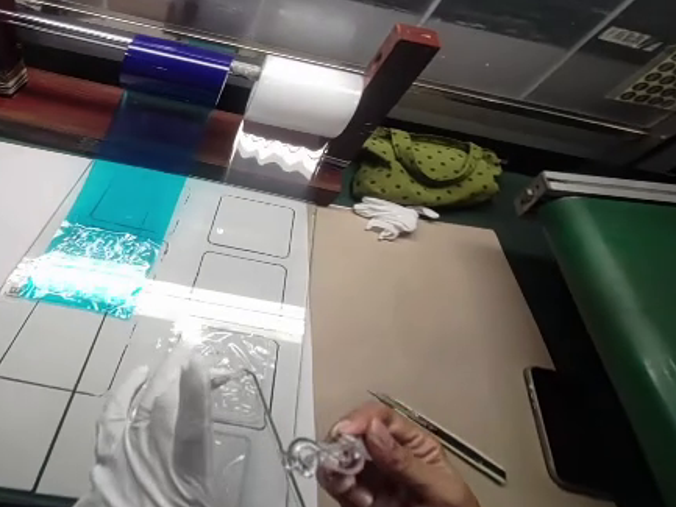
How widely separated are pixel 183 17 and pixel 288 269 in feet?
1.655

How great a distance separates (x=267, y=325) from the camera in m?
0.606

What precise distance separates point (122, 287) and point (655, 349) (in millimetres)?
537

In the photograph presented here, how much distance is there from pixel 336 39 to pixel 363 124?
212 millimetres

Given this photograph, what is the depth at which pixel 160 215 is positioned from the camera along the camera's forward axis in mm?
614

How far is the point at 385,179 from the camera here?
76.9cm

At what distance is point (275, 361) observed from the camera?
586 mm

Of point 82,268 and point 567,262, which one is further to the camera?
point 567,262

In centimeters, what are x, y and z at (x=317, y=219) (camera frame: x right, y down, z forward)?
(-3.0, -6.6, 73.8)

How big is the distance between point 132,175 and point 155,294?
22.0 centimetres

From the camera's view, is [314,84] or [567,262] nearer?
[314,84]

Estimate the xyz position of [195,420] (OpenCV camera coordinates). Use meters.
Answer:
(-0.071, 0.106, 0.255)

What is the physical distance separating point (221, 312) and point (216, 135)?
0.314m

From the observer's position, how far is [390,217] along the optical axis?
76.8cm

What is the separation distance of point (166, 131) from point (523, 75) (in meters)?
0.541

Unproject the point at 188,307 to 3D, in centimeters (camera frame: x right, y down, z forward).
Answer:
(-17.5, 8.5, 57.7)

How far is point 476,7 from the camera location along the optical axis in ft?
2.018

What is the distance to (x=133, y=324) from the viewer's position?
0.540 meters

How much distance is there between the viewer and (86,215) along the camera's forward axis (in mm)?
590

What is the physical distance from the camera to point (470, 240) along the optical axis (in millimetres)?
831
